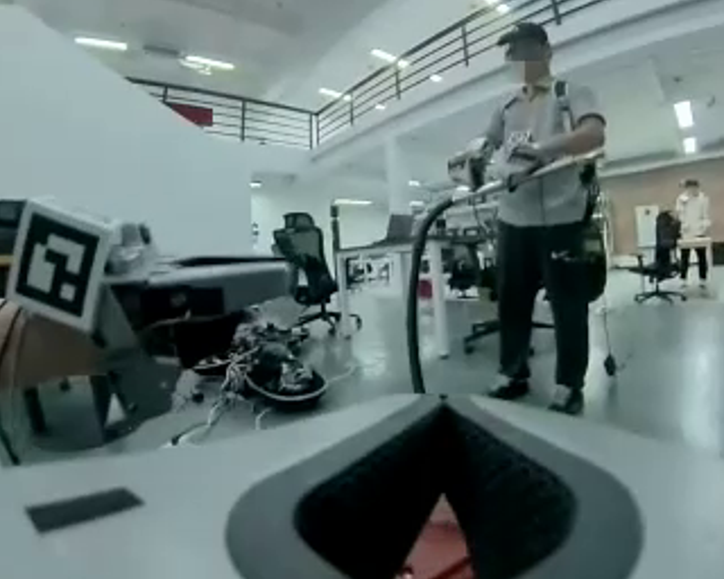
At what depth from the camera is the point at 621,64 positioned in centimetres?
220.3

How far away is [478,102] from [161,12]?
23.738 ft

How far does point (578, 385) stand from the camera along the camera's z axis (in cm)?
125.2

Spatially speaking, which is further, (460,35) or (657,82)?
(460,35)

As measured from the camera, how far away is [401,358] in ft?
7.565

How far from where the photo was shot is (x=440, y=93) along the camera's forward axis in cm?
381.5

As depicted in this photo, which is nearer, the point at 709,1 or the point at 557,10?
the point at 709,1

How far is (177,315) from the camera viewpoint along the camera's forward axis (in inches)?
8.80

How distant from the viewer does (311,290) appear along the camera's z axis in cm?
315.0

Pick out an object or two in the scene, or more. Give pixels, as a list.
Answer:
- vacuum (424,559)

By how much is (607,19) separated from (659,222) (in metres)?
2.511

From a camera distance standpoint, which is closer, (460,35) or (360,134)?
(460,35)

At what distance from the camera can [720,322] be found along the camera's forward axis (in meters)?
1.590

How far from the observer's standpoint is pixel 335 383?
195.7 cm

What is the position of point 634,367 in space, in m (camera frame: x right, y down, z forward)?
(1.374, 0.470, 1.423)

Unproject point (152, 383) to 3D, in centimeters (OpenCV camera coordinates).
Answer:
(-13.9, 6.4, 22.2)

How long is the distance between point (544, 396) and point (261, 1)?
27.338ft

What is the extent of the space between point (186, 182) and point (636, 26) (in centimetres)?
523.5
